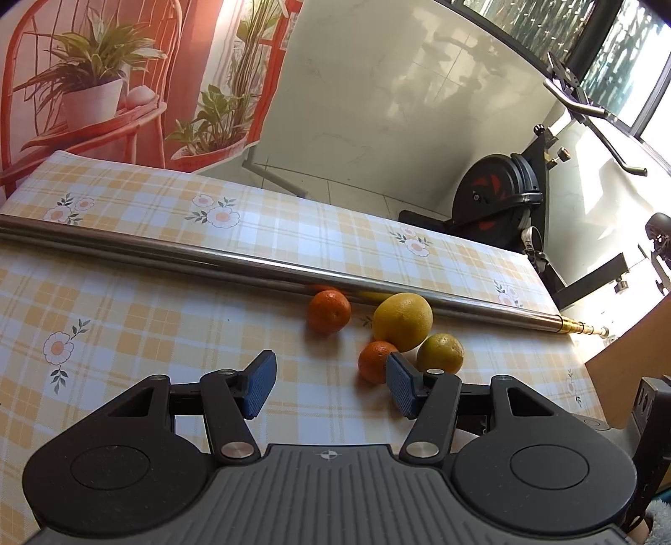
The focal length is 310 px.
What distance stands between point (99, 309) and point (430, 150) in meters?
1.465

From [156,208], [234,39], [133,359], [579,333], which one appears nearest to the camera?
[133,359]

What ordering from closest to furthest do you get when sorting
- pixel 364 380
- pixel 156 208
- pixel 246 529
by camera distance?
1. pixel 246 529
2. pixel 364 380
3. pixel 156 208

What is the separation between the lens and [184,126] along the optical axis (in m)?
0.700

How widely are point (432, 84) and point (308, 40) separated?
549 mm

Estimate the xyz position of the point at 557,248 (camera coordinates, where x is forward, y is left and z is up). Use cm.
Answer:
(106.0, -96.0, 14.8)

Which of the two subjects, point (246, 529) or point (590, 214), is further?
point (590, 214)

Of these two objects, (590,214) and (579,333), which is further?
(590,214)

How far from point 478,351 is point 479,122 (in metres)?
1.331

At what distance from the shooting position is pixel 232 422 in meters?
0.071

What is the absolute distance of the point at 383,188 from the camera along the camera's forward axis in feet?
4.889

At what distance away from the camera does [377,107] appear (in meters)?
1.168

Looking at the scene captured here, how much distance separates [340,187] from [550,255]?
3.301ft

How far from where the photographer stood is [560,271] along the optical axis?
1.029 metres

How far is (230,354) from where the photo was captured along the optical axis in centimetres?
24.4

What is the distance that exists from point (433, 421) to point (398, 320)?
204 millimetres

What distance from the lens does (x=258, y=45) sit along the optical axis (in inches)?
28.05

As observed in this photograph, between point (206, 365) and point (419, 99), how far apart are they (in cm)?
134.5

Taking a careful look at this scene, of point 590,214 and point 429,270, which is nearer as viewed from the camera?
point 429,270

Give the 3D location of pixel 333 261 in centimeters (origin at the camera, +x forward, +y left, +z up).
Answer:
(36.0, -0.4, 2.5)

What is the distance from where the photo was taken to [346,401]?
0.829ft

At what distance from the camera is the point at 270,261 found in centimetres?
28.5

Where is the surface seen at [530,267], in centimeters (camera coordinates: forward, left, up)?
(55.6, -41.9, 3.3)
